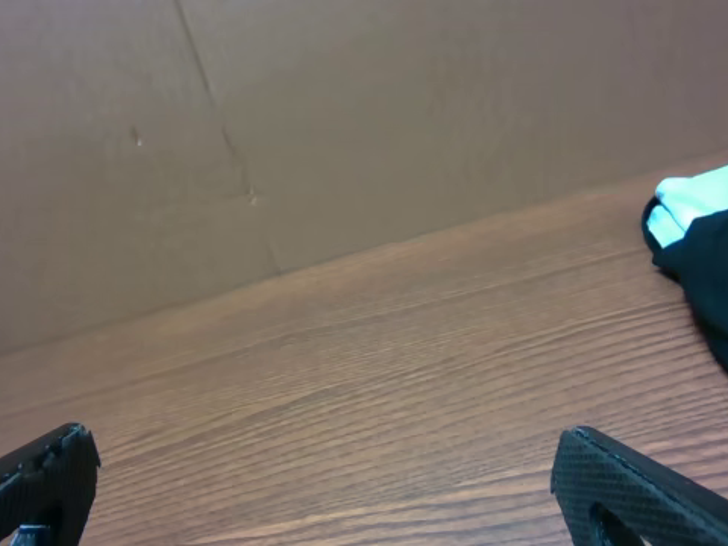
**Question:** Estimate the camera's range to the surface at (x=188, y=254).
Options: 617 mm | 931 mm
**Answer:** 617 mm

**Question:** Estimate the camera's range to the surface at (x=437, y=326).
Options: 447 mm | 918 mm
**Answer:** 447 mm

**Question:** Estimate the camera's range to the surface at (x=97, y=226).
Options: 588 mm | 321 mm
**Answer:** 588 mm

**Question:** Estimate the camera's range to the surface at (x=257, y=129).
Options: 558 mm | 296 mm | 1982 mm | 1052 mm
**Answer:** 558 mm

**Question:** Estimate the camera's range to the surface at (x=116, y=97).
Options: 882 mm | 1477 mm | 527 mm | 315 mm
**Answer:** 527 mm

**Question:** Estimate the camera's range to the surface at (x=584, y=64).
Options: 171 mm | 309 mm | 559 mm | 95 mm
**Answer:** 559 mm

